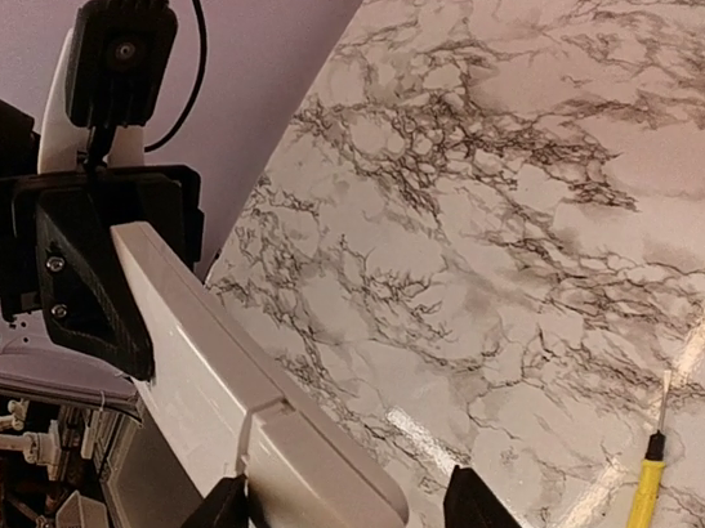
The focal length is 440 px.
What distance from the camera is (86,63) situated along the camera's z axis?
12.4cm

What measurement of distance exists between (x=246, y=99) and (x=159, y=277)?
2.181 feet

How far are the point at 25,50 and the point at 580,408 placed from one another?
79.7cm

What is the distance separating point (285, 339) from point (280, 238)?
0.150 meters

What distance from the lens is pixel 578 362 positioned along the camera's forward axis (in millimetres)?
327

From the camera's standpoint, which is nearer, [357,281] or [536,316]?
[536,316]

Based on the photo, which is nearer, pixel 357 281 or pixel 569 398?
pixel 569 398

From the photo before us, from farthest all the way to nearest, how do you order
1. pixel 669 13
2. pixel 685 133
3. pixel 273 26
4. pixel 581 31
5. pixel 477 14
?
pixel 273 26 → pixel 477 14 → pixel 581 31 → pixel 669 13 → pixel 685 133

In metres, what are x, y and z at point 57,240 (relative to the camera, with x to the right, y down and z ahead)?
(-0.104, -0.009, 0.134)

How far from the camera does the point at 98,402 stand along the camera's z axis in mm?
755

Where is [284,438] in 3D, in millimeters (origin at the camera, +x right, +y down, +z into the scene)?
(-13, 33, 80)

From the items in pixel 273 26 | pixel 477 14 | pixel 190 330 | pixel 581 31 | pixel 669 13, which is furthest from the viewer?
pixel 273 26

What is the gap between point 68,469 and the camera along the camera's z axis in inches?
43.85

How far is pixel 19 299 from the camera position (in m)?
0.158

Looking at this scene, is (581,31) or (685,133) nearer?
(685,133)

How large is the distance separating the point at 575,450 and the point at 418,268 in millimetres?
239

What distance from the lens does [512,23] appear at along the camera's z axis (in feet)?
1.507

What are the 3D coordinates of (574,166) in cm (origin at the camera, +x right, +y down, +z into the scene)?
(20.6, -9.0, 37.3)

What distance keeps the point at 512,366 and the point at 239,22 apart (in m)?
0.650

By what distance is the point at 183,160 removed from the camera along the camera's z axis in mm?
688

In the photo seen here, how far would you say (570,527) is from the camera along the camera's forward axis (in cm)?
28.5

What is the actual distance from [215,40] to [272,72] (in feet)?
0.384

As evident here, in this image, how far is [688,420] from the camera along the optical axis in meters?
0.252
